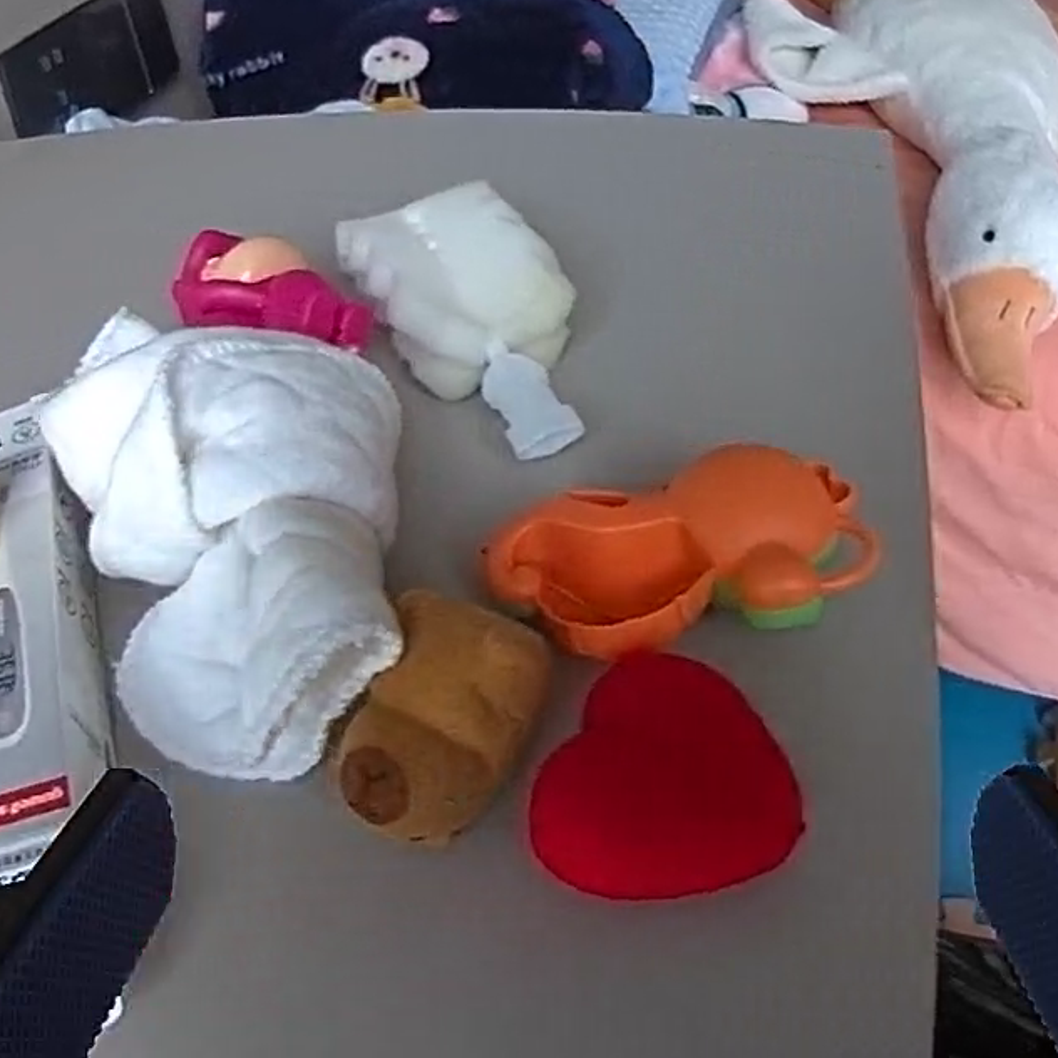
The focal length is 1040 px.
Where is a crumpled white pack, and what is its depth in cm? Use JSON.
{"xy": [459, 287], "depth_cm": 27.7}
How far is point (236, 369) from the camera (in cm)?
20.5
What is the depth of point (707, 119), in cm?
40.9
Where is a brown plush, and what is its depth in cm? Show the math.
Pixel: (442, 747)
Edges: (391, 838), (488, 610)
Size in pixels = √((488 − 391)² + (838 − 610)²) = 248 px
Actual size ≈ 4.3 cm
Depth = focal length × actual size / size in pixels = 1040 × 4.3 / 248 = 18.0 cm
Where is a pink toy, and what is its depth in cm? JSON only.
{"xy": [258, 287], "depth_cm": 27.1}
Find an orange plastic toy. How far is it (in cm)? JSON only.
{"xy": [677, 546], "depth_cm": 20.9}
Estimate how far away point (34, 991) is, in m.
0.076
